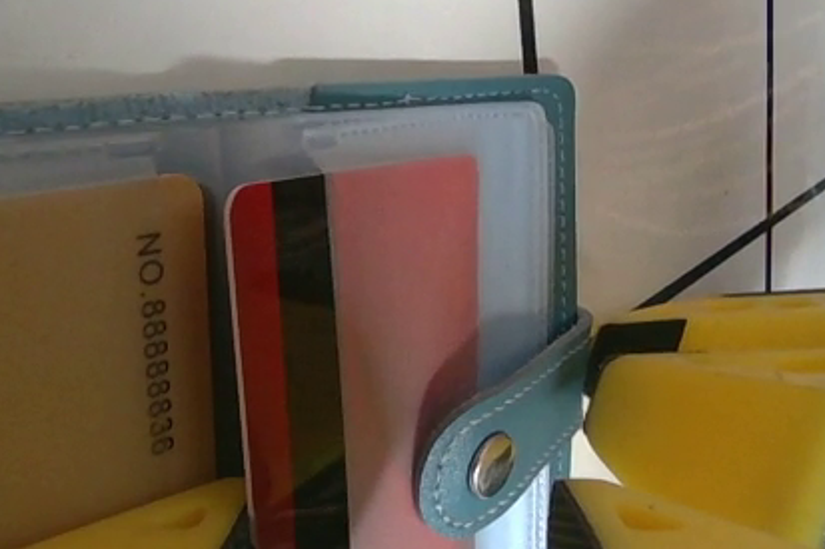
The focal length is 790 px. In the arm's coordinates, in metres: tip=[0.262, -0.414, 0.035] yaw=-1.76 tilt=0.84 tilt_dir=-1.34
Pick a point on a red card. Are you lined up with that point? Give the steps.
Red card: pixel (370, 404)
Spot straight below the gripper: (360, 486)
Gap right in the image ≈ 0.002 m
Gap up in the image ≈ 0.010 m
Image right, in the arm's axes = (cos(yaw), sin(yaw)) = (cos(-1.76), sin(-1.76)) = (-0.188, -0.982)
Image up, in the arm's axes = (-sin(yaw), cos(yaw)) = (0.982, -0.188)
Move = gap right × image right + gap up × image up = 0.002 × (-0.188, -0.982) + 0.010 × (0.982, -0.188) = (0.009, -0.004) m
Target = tip + move = (0.262, -0.414) + (0.009, -0.004) = (0.271, -0.418) m
Distance to move = √(0.009² + (-0.004)²) = 0.010 m
Lined up (within 0.02 m)? 0.010 < 0.02, so yes
